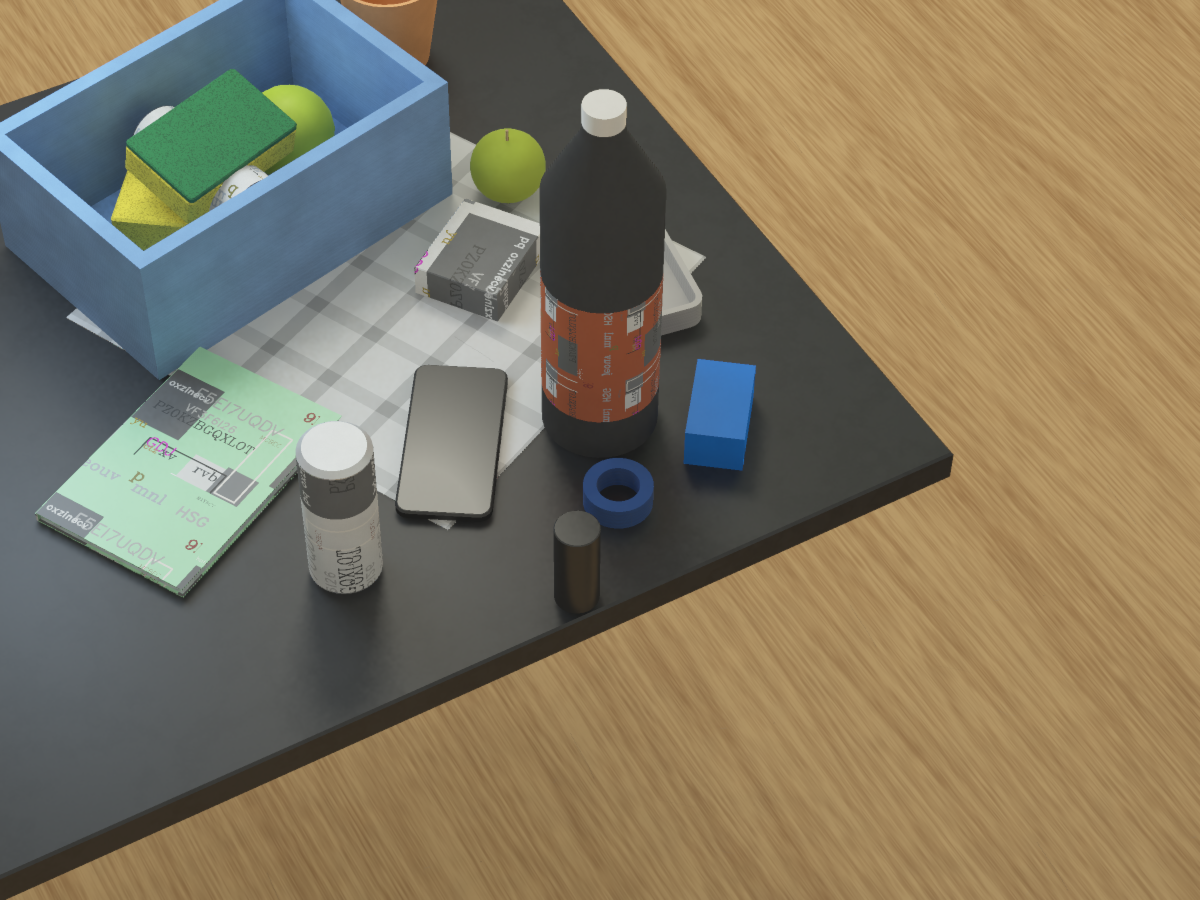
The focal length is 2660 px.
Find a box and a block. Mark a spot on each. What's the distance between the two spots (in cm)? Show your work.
Box: pixel (479, 260), depth ≈ 207.9 cm
Block: pixel (719, 414), depth ≈ 196.9 cm
Difference across the image ≈ 21.9 cm
Depth difference = 207.9 - 196.9 = 11.0 cm
Distance = √(difference across the image² + depth difference²) = √(21.9² + 11.0²) = 24.5 cm
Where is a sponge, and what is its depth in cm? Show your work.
Pixel: (209, 143)
Edge pixels: (149, 188), (271, 101)
Size in pixels = √((271 - 149)² + (188 - 101)²) = 150 px
Real size ≈ 12.0 cm
Distance from the camera = focal length · real size / size in pixels = 2660 · 12.0 / 150 = 212.8 cm
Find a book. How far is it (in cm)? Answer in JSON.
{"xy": [186, 471], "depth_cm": 196.1}
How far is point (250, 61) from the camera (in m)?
2.191
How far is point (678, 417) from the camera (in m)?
2.013
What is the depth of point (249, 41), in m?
2.176
